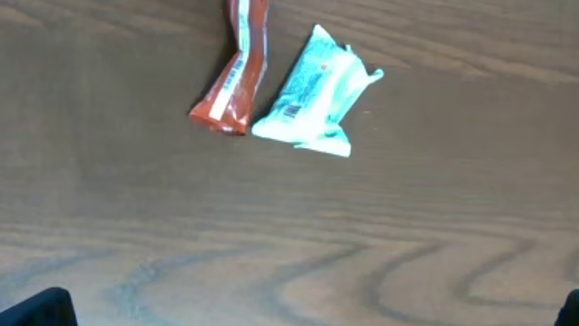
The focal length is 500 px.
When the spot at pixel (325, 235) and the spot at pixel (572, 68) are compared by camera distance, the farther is the spot at pixel (572, 68).
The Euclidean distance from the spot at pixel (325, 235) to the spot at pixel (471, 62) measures 25.6cm.
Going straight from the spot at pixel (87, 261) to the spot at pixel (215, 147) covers 13.6cm.
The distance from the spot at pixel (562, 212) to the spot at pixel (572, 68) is 17.7cm.
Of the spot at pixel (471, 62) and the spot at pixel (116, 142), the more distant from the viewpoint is the spot at pixel (471, 62).
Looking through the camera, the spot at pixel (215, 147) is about 44.3cm away.
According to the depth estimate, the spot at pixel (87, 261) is 40.0cm from the camera.
